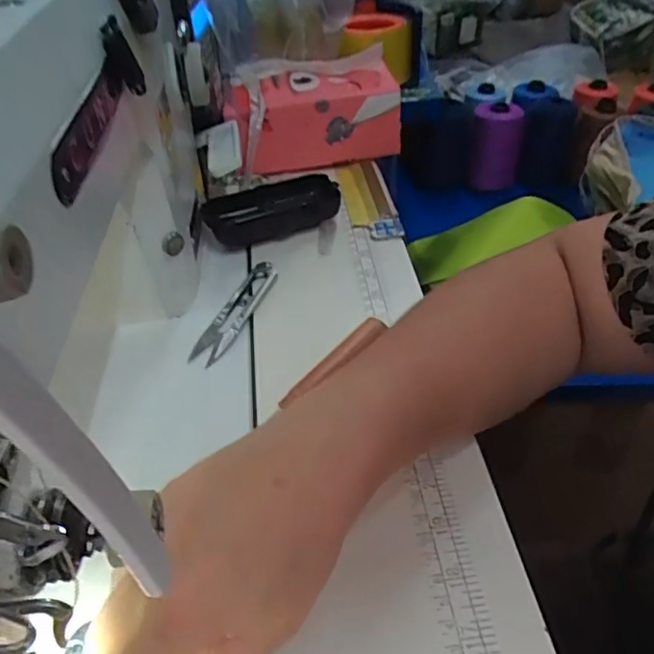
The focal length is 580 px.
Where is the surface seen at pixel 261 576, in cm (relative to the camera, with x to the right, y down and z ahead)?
(-2.4, 9.0, 20.8)

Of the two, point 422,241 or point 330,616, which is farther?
point 422,241

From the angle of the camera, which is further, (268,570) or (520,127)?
(520,127)

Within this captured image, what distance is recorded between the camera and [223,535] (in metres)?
0.209

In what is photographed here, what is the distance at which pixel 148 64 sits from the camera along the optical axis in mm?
335

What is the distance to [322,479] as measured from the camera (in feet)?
0.735

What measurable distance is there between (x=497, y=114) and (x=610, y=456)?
1.575 ft

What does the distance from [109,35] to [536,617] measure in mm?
312

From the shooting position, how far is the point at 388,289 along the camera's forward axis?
50.5 centimetres

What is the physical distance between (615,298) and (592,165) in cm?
45.1

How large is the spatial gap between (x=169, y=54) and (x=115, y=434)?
0.273m

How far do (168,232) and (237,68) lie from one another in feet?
0.813

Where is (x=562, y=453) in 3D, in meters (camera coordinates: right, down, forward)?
(0.258, 0.139, 0.635)

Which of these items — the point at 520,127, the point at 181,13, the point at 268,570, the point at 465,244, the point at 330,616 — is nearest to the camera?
the point at 268,570

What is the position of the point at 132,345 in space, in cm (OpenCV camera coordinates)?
(-13.8, 1.3, 41.0)

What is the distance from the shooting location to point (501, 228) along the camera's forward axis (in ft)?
2.288

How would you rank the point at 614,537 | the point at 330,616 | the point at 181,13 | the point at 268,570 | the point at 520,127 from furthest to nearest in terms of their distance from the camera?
the point at 520,127, the point at 614,537, the point at 181,13, the point at 330,616, the point at 268,570

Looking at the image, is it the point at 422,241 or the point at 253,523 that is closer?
the point at 253,523

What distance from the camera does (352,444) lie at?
0.774 ft

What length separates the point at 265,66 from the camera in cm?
56.5

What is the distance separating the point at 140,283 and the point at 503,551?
0.269 meters

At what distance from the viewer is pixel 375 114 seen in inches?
20.90

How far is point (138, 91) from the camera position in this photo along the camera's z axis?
27.6cm
